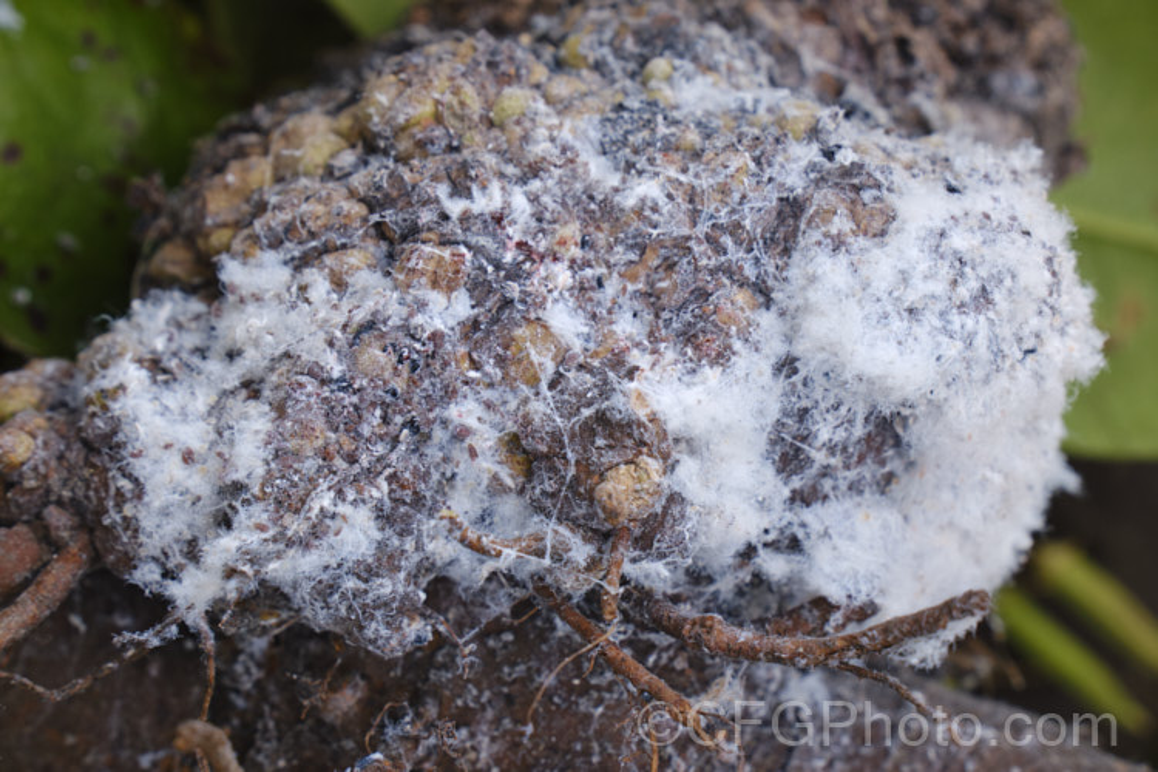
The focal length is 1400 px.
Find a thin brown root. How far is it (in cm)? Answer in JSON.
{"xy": [803, 649], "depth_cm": 10.8}
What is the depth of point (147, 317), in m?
0.123
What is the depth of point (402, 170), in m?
0.120
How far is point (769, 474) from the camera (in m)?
0.117
